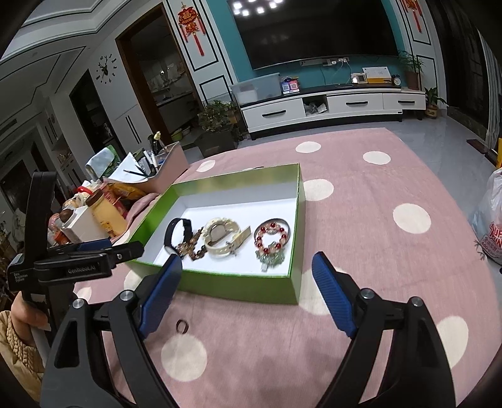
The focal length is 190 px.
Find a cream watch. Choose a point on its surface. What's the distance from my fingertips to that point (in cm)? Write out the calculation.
Where the fingertips would meet: pixel (250, 257), depth ≈ 12.9 cm
Cream watch: pixel (216, 228), depth ≈ 31.0 cm
Ahead = object depth - fingertip depth = 31.0 - 12.9 = 18.1 cm
Right of the fingertips ≈ -5.2 cm
Down from the fingertips ≈ 0.4 cm
Straight-line distance = sqrt(ahead^2 + right^2 + down^2) = sqrt(18.1^2 + (-5.2)^2 + 0.4^2) = 18.8 cm
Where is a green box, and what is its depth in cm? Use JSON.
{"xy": [272, 191], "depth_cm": 35.1}
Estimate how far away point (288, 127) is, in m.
1.803
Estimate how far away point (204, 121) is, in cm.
193.9
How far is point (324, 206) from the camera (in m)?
0.312
